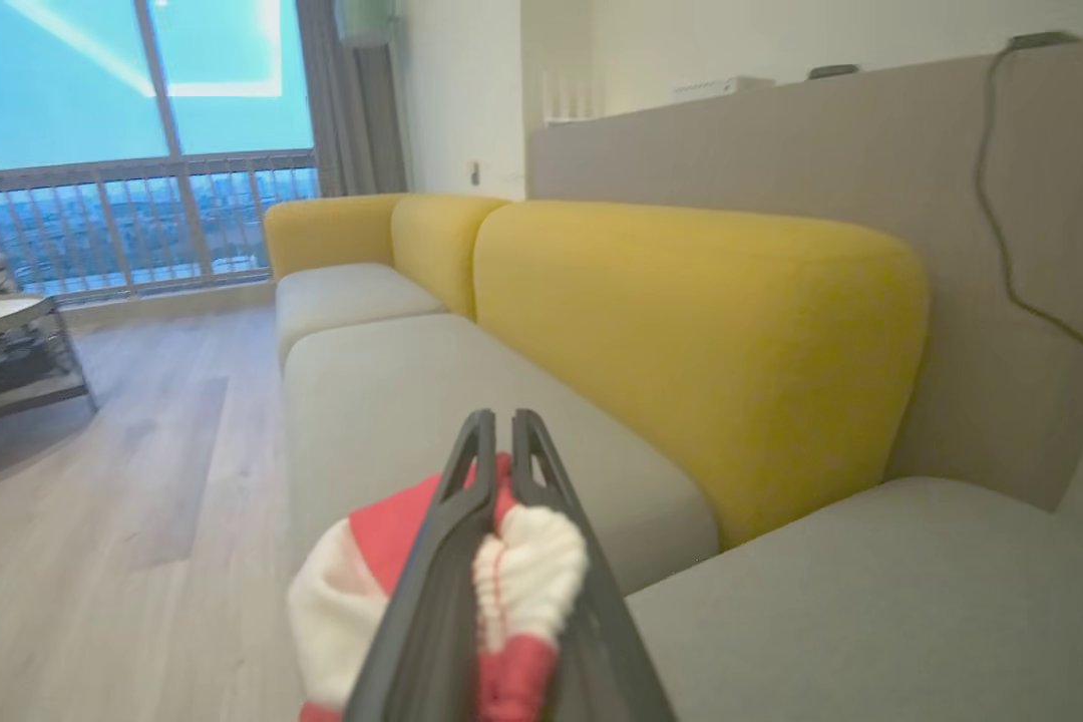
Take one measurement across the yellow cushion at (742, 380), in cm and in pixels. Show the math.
Physical size ≈ 71.2 cm
Opposite edges: (537, 363), (909, 394)
Size in pixels = √((909 - 537)² + (394 - 363)²) = 373 px
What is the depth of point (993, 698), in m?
0.355
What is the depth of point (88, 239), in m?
3.063
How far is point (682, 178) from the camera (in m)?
1.093
